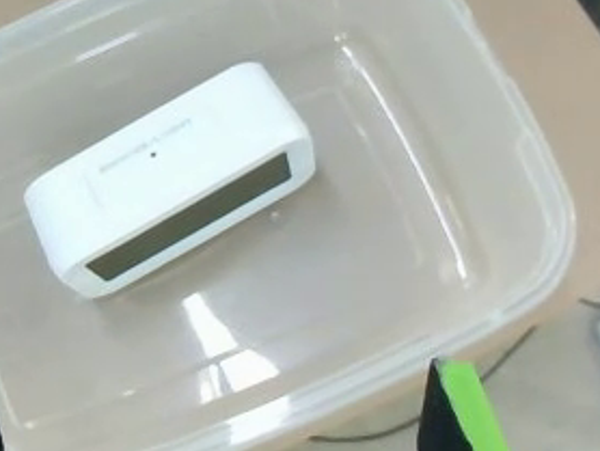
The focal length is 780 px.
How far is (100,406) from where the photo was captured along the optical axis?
393mm

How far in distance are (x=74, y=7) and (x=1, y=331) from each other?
0.183m

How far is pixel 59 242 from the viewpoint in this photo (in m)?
0.343

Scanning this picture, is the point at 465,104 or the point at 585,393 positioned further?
the point at 585,393

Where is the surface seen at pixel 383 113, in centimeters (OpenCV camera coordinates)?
(4.6, -6.0, 42.5)

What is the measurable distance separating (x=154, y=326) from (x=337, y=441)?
912 millimetres

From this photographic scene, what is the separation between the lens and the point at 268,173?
36.8cm

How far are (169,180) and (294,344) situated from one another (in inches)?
4.37

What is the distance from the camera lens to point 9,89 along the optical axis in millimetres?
364

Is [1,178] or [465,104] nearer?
[465,104]

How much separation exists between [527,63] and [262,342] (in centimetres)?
21.4

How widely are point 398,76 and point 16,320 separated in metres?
0.247

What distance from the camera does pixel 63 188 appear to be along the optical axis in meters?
0.349

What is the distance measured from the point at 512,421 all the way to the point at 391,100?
37.96 inches

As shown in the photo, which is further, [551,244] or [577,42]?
[577,42]

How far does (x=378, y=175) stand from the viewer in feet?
1.369

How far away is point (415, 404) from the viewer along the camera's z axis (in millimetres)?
1263

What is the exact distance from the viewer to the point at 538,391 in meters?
1.258

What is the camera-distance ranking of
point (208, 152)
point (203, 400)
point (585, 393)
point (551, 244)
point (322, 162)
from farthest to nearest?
point (585, 393)
point (322, 162)
point (203, 400)
point (208, 152)
point (551, 244)

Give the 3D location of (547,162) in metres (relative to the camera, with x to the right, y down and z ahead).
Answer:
(0.102, -0.024, 0.310)

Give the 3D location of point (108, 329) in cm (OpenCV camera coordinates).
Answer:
(-9.9, 5.6, 40.4)

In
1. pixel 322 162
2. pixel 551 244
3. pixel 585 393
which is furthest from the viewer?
pixel 585 393

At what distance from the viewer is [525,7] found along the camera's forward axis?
440 millimetres
